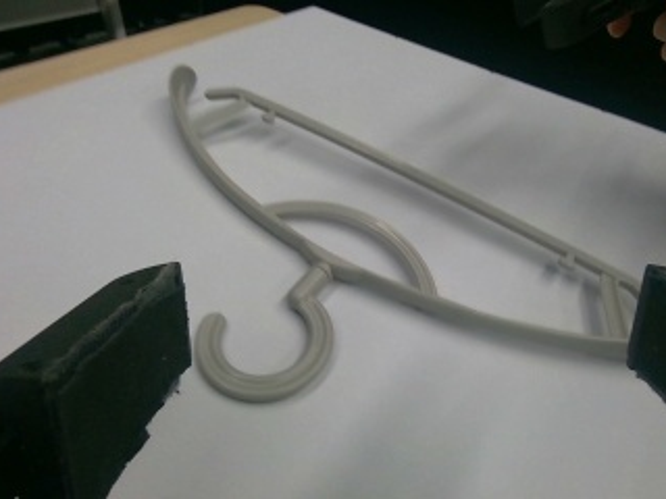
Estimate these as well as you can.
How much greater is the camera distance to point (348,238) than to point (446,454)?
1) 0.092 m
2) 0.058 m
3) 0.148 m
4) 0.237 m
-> 1) 0.092 m
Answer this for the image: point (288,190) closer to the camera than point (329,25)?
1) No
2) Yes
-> 2) Yes
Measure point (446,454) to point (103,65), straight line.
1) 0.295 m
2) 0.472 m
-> 2) 0.472 m
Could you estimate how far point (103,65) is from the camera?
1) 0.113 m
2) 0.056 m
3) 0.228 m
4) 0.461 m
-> 4) 0.461 m
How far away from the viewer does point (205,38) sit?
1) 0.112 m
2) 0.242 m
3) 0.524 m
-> 3) 0.524 m
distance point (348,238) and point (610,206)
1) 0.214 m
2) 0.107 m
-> 1) 0.214 m
